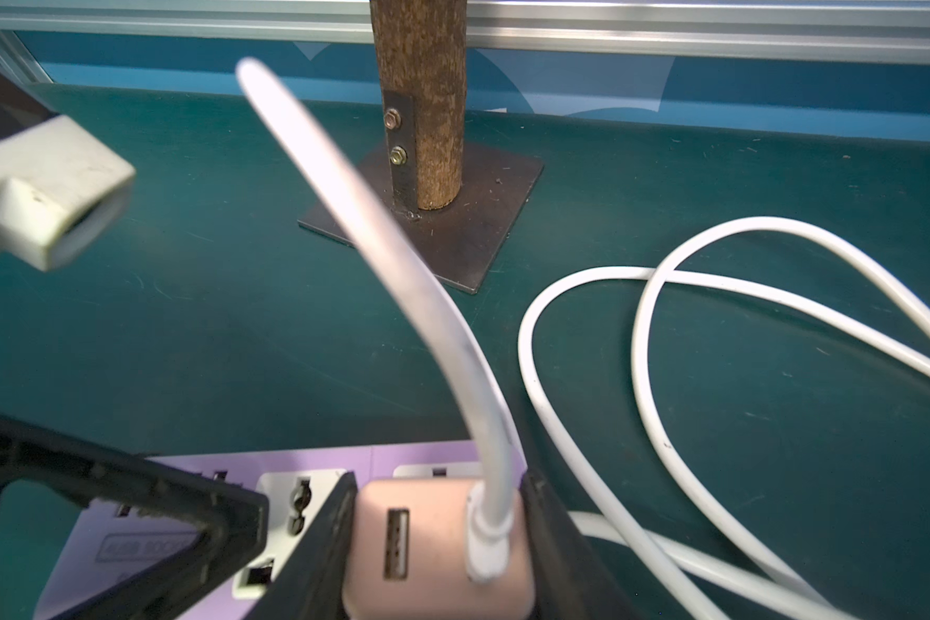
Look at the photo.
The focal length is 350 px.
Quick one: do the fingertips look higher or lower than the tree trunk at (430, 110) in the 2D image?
lower
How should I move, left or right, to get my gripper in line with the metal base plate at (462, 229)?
right
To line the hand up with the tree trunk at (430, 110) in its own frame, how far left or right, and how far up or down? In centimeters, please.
left by 0.8 centimeters; up by 8.5 centimeters
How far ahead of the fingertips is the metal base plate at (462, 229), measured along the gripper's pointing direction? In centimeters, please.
16.2 centimeters
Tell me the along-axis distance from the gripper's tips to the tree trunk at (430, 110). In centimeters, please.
17.1 centimeters
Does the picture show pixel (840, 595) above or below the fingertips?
below
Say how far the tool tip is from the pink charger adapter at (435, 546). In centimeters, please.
2.2 centimeters
